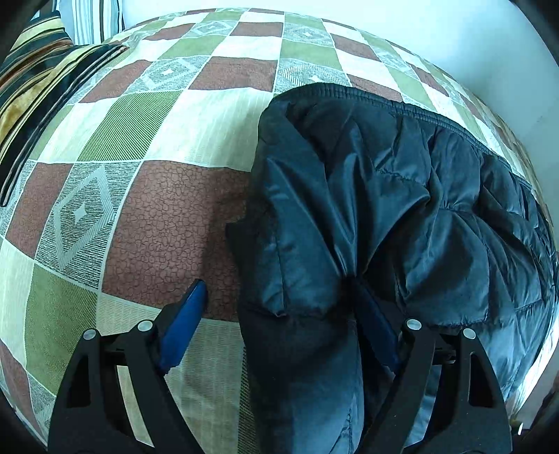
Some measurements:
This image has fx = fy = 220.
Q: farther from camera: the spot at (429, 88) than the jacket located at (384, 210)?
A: Yes.
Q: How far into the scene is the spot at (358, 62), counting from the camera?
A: The spot at (358, 62) sits about 27.3 cm away.
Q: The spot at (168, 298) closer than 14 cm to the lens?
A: Yes.
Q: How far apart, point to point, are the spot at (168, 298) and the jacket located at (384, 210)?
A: Looks like 13.7 cm.
